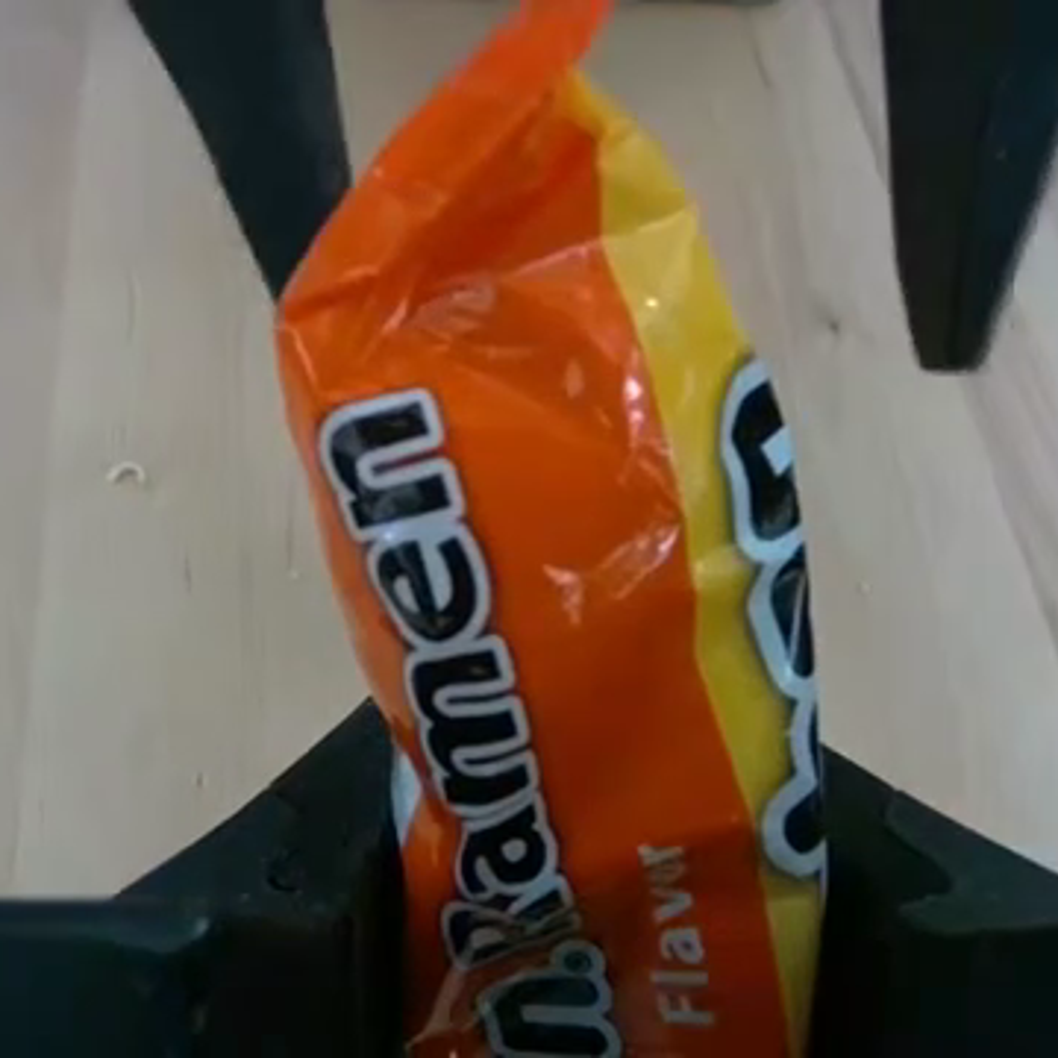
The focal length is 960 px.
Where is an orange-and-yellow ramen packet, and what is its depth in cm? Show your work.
Location: (556, 559)
Edge pixels: (337, 587), (797, 504)
Span in pixels = sqrt((797 - 337)^2 + (587 - 504)^2) = 467 px
Physical span: about 3.1 cm
Distance from the camera = focal length * physical span / span in pixels = 960 * 3.1 / 467 = 6.4 cm
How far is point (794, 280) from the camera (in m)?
0.268
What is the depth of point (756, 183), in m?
0.282
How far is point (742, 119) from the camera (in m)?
0.293
